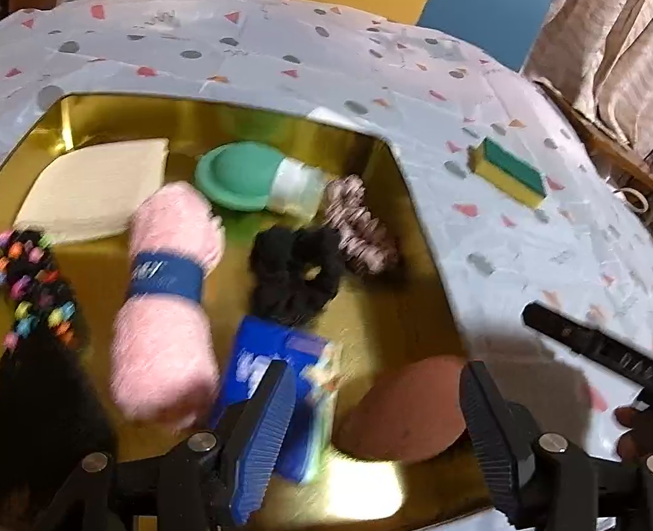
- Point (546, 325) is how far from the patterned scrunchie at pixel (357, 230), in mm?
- ~148 mm.
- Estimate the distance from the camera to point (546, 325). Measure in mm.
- ~208 mm.
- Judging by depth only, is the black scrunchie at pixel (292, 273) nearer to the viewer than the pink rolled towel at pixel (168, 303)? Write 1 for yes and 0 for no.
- 0
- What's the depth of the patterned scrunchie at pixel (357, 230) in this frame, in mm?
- ~276 mm.
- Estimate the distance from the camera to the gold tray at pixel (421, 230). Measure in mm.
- ~237 mm.
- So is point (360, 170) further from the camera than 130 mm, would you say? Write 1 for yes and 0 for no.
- 1
